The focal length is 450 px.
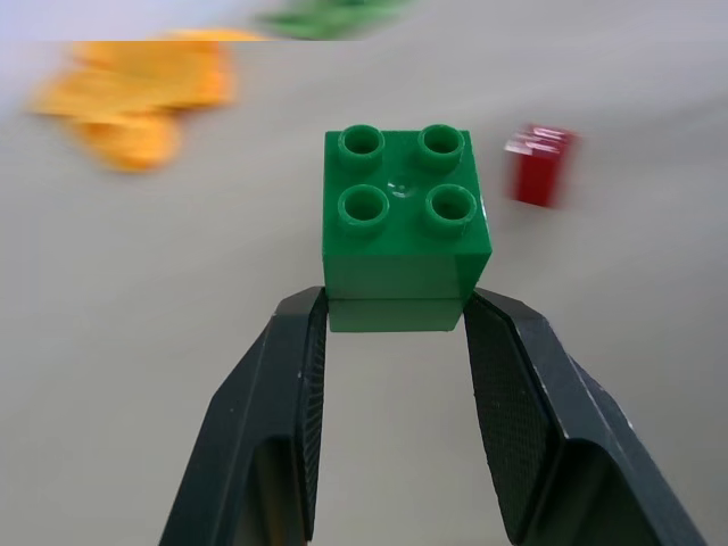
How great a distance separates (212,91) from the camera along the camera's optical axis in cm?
46.3

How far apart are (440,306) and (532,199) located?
215 millimetres

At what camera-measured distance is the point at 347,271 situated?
0.090 meters

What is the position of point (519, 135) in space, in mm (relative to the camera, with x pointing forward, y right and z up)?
(337, 117, 104)

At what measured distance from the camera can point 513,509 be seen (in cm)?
7.0

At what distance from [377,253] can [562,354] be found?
36mm

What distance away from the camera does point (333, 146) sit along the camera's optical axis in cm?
9.9

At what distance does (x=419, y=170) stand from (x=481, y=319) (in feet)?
0.111

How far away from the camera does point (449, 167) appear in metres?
0.093

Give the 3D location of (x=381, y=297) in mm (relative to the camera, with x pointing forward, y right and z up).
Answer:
(99, 4, -5)

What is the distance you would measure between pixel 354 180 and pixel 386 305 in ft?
0.094

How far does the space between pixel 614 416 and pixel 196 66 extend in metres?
0.526

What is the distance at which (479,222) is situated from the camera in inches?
3.46

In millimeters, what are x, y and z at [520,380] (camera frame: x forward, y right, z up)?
(67, 24, -16)

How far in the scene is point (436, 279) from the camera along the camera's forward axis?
9.2 cm

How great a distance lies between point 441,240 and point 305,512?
0.052m

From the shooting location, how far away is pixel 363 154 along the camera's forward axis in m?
0.091

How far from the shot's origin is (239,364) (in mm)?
71
